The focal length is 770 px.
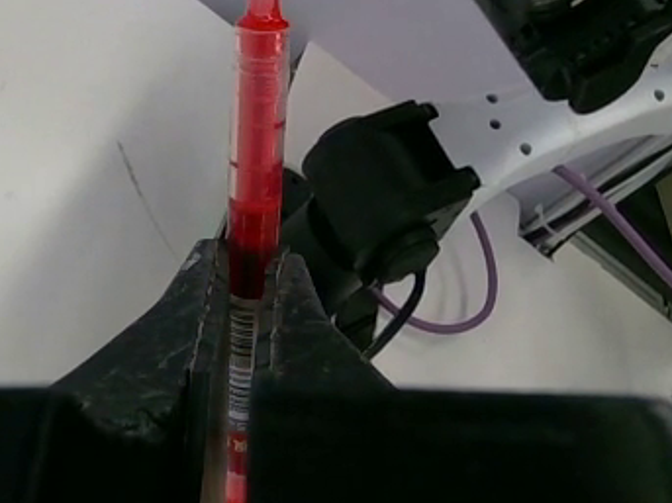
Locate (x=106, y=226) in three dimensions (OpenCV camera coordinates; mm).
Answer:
(-136, -15, 449)

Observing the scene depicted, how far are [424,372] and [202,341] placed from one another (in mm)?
481

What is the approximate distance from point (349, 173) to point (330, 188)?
1.5cm

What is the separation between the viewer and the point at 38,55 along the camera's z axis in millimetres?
485

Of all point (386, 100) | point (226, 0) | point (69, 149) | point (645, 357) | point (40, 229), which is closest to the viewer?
point (40, 229)

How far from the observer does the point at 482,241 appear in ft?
2.326

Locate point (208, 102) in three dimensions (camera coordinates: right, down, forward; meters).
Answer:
(-0.097, -0.114, 0.577)

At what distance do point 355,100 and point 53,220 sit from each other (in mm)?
352

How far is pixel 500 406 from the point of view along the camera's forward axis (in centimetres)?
3.6

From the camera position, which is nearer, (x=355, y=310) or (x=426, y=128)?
(x=426, y=128)

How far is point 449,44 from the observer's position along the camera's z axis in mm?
700

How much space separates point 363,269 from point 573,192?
0.404 meters

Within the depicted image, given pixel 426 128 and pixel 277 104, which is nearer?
pixel 277 104

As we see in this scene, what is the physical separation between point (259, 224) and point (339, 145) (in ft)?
0.931

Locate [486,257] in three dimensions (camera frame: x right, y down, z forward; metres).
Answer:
(0.131, 0.004, 0.688)

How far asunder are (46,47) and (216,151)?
5.41 inches

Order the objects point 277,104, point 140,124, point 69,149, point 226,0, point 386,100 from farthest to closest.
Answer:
point 386,100 → point 226,0 → point 140,124 → point 69,149 → point 277,104

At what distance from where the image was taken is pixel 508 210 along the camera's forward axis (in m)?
0.795

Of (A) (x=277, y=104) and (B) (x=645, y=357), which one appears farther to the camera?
(B) (x=645, y=357)

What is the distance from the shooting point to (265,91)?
0.425 ft

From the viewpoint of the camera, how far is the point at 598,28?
284 mm

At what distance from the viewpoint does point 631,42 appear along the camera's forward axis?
28.5 centimetres

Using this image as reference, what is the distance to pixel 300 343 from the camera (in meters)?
0.097
